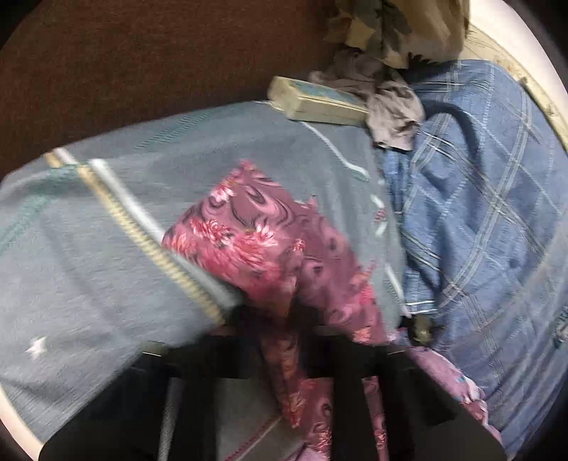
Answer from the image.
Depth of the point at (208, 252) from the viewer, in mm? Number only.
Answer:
111
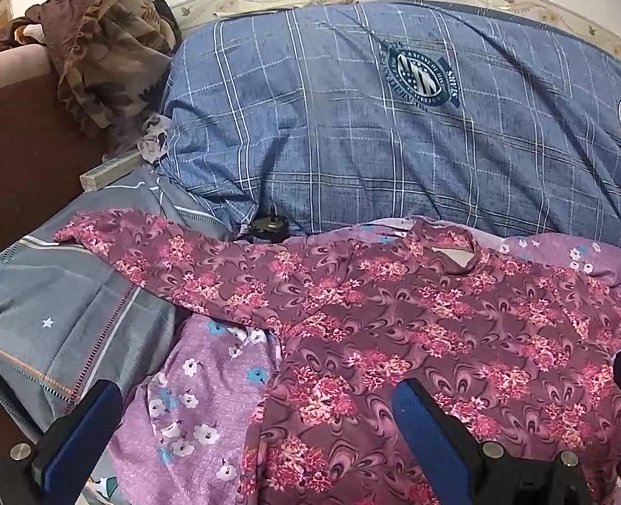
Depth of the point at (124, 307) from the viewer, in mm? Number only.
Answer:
350
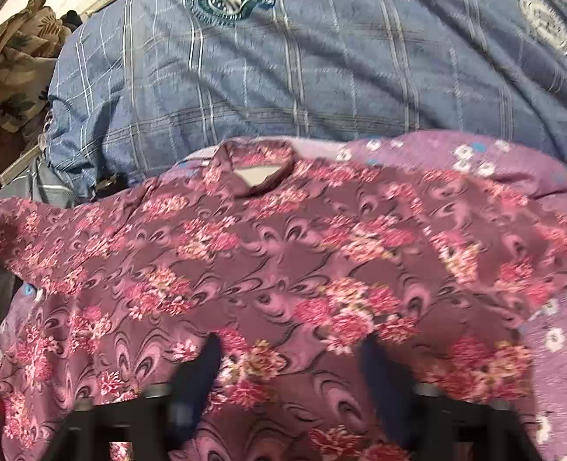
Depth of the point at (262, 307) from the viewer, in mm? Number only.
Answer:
173
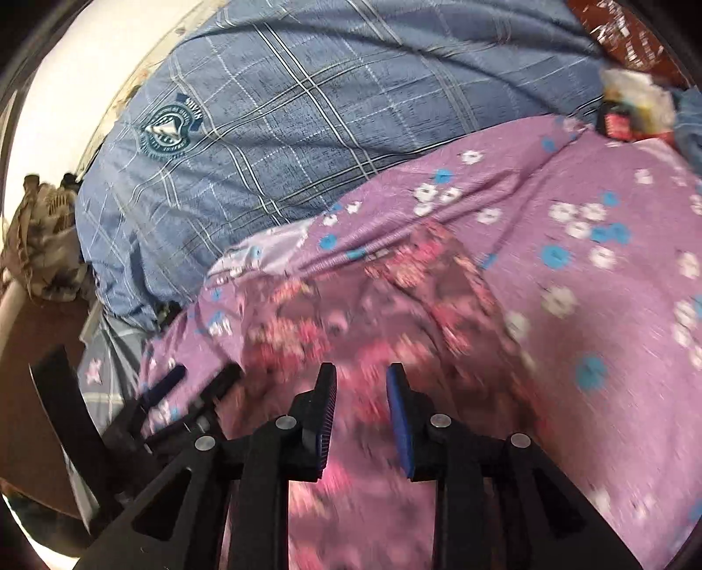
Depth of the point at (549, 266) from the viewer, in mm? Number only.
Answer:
170
